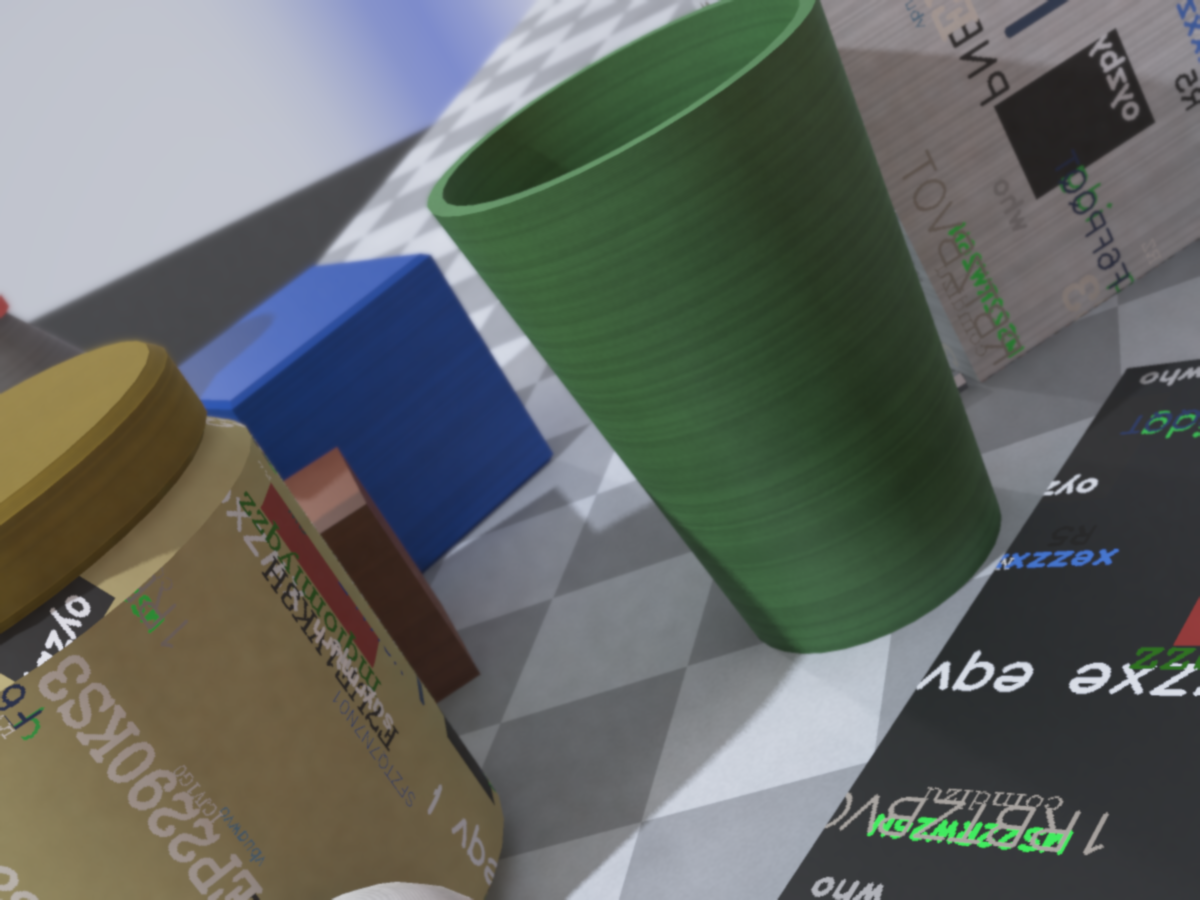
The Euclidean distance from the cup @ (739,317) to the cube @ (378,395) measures 164 millimeters.
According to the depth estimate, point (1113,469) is 291 millimeters from the camera.
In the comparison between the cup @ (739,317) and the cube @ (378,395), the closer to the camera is the cup.
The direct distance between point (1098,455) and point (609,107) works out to 107 millimeters.
